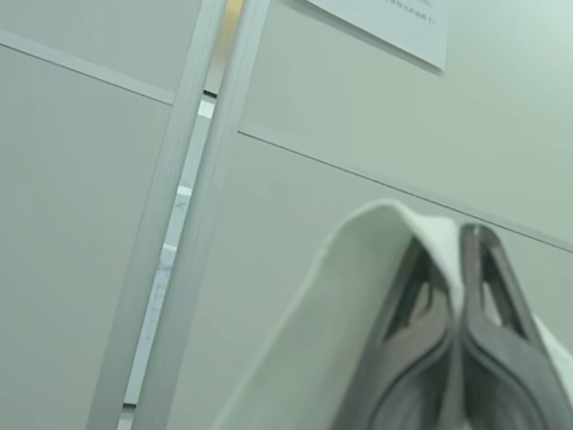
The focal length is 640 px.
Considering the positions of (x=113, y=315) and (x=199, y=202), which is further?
(x=199, y=202)

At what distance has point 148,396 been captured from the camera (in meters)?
0.815

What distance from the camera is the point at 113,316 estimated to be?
818 mm

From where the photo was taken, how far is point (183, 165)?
89.6 centimetres

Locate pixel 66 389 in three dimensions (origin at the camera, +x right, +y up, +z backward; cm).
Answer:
(-24.1, -19.6, -78.0)

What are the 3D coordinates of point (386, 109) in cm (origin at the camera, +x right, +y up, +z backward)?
(17.0, 18.2, -106.8)

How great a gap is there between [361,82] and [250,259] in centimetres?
36.4

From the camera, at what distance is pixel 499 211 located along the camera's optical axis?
1.125m

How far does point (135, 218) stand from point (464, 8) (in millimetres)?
761

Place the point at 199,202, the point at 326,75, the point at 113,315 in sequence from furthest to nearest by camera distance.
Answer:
the point at 326,75 → the point at 199,202 → the point at 113,315

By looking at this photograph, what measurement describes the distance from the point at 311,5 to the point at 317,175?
287 millimetres

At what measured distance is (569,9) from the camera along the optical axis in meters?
1.357

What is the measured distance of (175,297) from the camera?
0.852m

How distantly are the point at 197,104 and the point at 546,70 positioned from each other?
0.777 metres

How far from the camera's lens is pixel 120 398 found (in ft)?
2.632

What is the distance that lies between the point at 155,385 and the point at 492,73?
836 millimetres

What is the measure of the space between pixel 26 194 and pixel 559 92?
1.029m

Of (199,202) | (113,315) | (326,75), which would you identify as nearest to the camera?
(113,315)

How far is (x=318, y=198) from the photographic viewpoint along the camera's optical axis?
3.191 feet

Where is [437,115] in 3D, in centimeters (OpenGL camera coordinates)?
(27.2, 18.2, -111.6)

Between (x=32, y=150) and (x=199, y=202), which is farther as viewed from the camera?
(x=199, y=202)

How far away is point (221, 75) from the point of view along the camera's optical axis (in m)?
0.954
